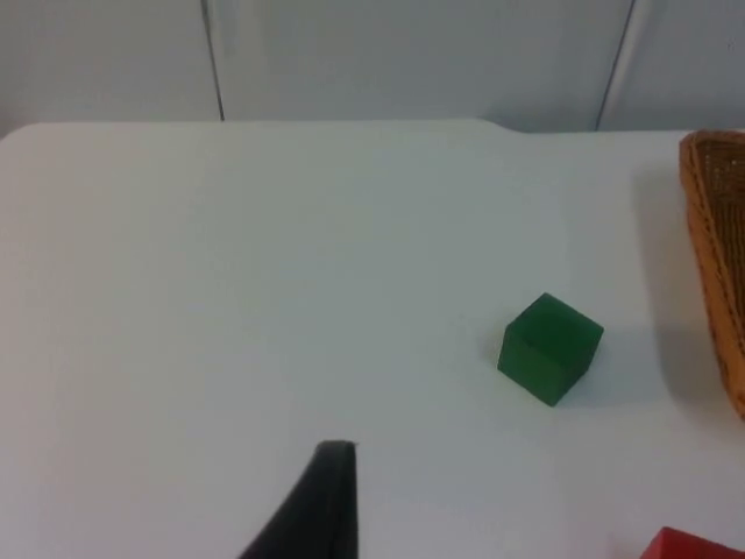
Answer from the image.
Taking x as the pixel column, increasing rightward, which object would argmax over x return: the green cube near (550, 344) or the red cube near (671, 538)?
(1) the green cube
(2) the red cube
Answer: 2
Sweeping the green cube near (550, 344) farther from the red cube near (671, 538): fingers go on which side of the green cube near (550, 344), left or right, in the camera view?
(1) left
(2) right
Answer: 2
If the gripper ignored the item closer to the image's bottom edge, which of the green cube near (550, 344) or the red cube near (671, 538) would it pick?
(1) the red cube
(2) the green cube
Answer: 2
